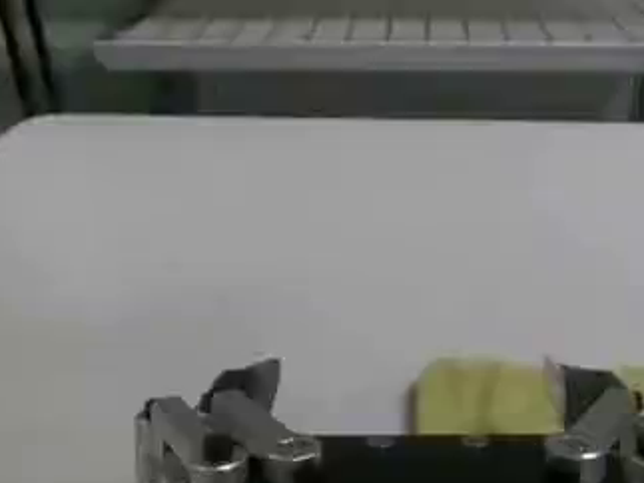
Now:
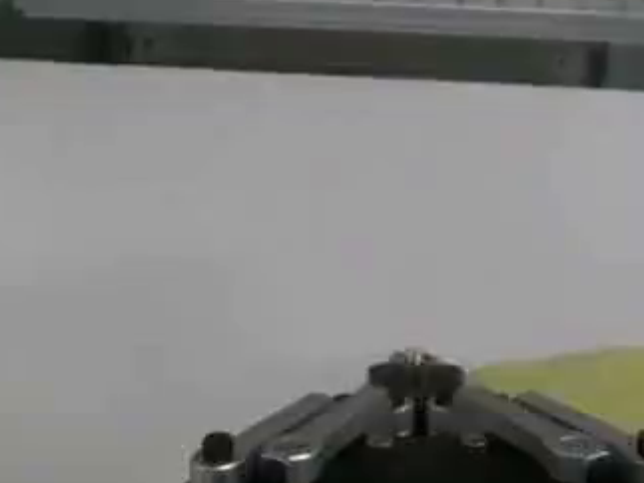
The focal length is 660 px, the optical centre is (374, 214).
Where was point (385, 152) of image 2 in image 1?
[447, 189]
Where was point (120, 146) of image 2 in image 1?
[210, 190]
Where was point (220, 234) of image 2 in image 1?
[305, 267]
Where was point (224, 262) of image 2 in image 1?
[310, 292]
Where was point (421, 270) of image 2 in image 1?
[486, 296]
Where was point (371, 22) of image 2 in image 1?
[425, 62]
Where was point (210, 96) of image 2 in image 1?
[285, 142]
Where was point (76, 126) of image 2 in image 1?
[171, 173]
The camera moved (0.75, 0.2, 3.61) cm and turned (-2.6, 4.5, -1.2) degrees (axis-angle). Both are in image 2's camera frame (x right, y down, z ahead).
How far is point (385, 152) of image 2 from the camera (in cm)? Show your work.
Same point in image 1: (447, 189)
Lens distortion: small
With the camera's turn undone = (447, 189) rotated by (2.6, -4.5, 1.2) degrees = (396, 160)
Shift in x = 396 - 385 = 11 px
Pixels from centre = 396 - 374 = 22 px
Depth = (focal length × move right - pixels from centre × move ahead) / shift = (660 × 0.75 - 22 × 3.61) / 11 = (495 - 79.42) / 11 = 415.58 / 11 = 37.8 cm
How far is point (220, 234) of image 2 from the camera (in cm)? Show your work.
Same point in image 1: (305, 267)
Lens distortion: small
With the camera's turn undone = (305, 267) rotated by (2.6, -4.5, 1.2) degrees = (252, 235)
Shift in x = 252 - 220 = 32 px
Pixels from centre = 252 - 374 = -122 px
Depth = (focal length × move right - pixels from centre × move ahead) / shift = (660 × 0.75 - (-122) × 3.61) / 32 = (495 - (-440.42)) / 32 = 935.42 / 32 = 29.2 cm
